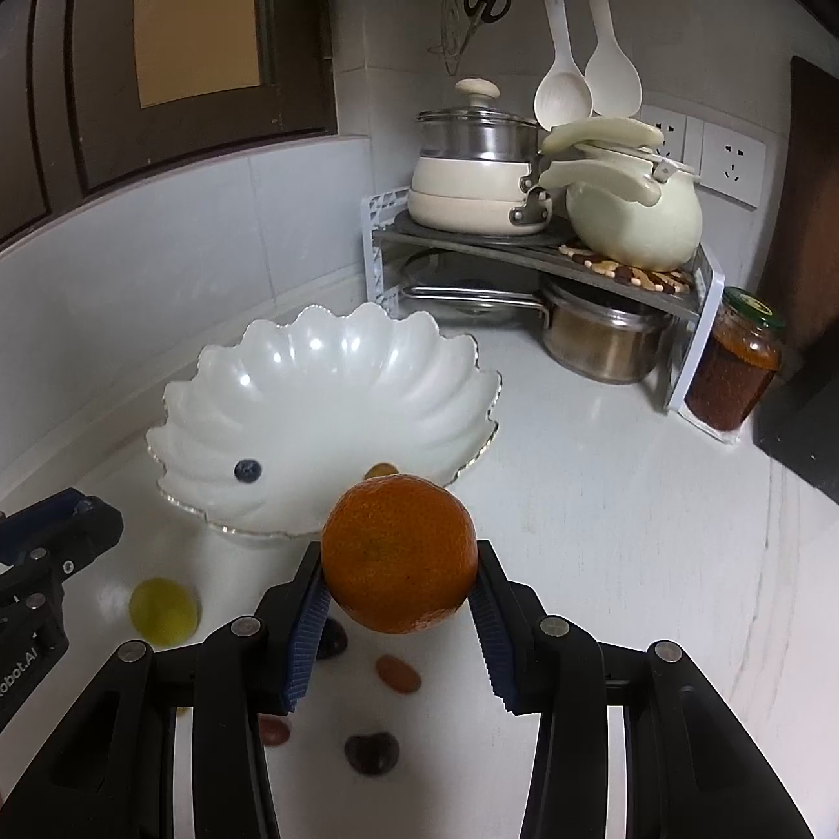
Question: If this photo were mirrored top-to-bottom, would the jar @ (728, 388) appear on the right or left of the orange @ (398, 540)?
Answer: Right.

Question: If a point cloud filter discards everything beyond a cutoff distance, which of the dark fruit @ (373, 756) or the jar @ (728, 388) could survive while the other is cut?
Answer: The dark fruit.

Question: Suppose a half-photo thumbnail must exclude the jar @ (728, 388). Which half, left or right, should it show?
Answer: Left.

